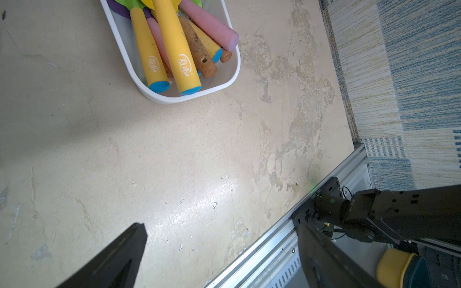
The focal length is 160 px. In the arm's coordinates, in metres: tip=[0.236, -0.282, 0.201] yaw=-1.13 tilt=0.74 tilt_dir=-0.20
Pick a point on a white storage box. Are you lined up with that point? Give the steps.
White storage box: at (224, 77)
Where the gripper would land, going straight down: (167, 184)
Gap right in the picture: about 0.074 m
Gap up in the picture: about 0.159 m
Picture right, in the arm's axes = (cos(yaw), sin(yaw)) = (cos(-1.13), sin(-1.13)) = (0.427, -0.904)
Picture up, in the arm's axes = (-sin(yaw), cos(yaw)) = (0.904, 0.427)
Move = gap right * picture right + gap up * picture up = 0.074 * (0.427, -0.904) + 0.159 * (0.904, 0.427) = (0.175, 0.001) m
New position = tip + move = (0.236, -0.282) + (0.175, 0.001) = (0.411, -0.281) m
Length of the move = sqrt(0.175^2 + 0.001^2) = 0.175 m
Lined up (within 0.02 m)? 0.175 >= 0.02, so no
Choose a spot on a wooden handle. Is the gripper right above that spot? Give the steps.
Wooden handle: at (205, 65)
Where the gripper would land, going straight down: (167, 184)
Gap right in the picture: about 0.027 m
Gap up in the picture: about 0.149 m
Picture right, in the arm's axes = (cos(yaw), sin(yaw)) = (cos(-1.13), sin(-1.13)) = (0.427, -0.904)
Picture up, in the arm's axes = (-sin(yaw), cos(yaw)) = (0.904, 0.427)
Move = gap right * picture right + gap up * picture up = 0.027 * (0.427, -0.904) + 0.149 * (0.904, 0.427) = (0.146, 0.039) m
New position = tip + move = (0.236, -0.282) + (0.146, 0.039) = (0.382, -0.243) m
Length of the move = sqrt(0.146^2 + 0.039^2) = 0.151 m
Lined up (within 0.02 m)? 0.151 >= 0.02, so no
